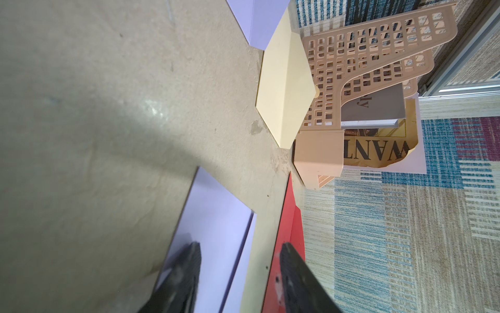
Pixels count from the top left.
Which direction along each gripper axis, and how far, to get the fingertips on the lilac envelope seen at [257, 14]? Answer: 1.5 centimeters to the right, then 12.1 centimeters up, then 13.3 centimeters forward
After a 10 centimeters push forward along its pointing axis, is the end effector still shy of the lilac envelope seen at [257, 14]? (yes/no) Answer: yes
